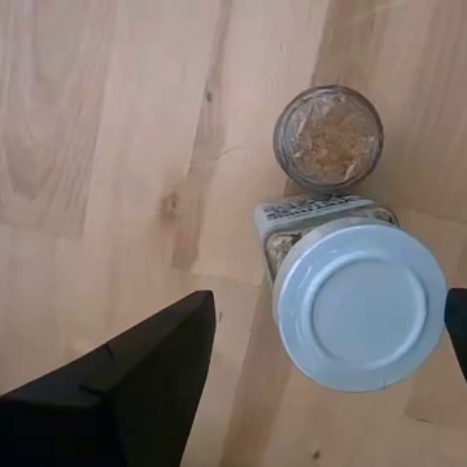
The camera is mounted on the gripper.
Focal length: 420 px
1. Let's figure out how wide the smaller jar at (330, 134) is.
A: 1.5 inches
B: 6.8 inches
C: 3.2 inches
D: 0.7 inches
A
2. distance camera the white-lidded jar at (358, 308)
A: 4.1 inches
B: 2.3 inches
A
